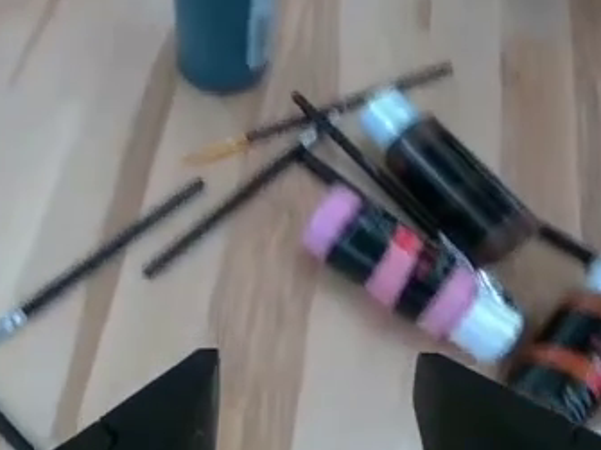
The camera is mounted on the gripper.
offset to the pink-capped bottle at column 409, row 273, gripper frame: Right: 5 centimeters, down: 3 centimeters, forward: 14 centimeters.
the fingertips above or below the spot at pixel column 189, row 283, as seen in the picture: Below.
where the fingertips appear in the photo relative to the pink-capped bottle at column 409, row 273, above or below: Below.
